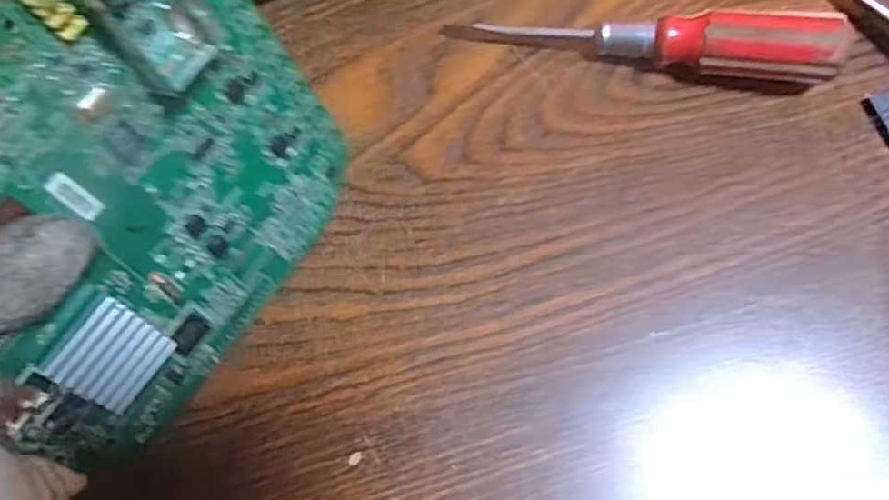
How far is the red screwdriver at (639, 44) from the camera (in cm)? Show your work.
Opposite edges: (442, 31), (853, 31)
True size across the view ≈ 15.0 cm
Size in pixels = 853 - 442 = 411 px
Focal length ≈ 710 px
Depth = focal length × true size / size in pixels = 710 × 15.0 / 411 = 25.9 cm
